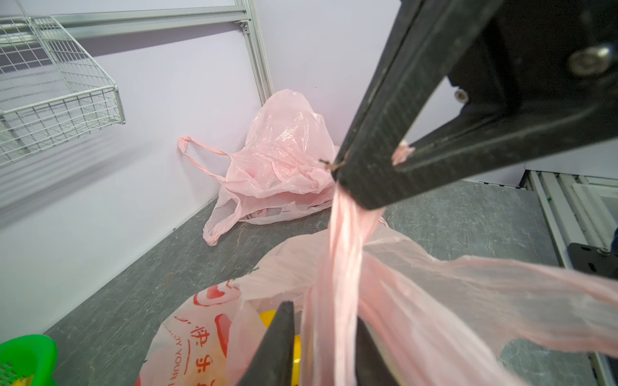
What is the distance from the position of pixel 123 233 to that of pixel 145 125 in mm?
223

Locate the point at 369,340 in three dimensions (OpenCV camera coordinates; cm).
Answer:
(1.9, 4.6, 7.0)

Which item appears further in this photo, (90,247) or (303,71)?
(303,71)

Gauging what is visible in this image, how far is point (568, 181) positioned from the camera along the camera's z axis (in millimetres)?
468

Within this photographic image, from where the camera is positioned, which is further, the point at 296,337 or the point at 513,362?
the point at 513,362

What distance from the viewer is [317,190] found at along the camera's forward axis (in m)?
0.453

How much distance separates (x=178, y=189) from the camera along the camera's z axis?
547 millimetres

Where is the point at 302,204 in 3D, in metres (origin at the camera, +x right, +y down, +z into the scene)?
(-0.021, 0.030, 0.477)

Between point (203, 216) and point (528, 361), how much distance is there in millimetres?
613

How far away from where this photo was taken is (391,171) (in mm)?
61

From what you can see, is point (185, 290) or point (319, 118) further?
point (319, 118)

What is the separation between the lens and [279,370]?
61mm

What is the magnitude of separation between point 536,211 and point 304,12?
0.674 m

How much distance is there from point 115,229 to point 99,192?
0.076 metres

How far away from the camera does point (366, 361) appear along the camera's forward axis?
6.2cm

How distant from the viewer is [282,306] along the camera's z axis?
0.292 ft

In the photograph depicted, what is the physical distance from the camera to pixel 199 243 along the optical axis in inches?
18.71
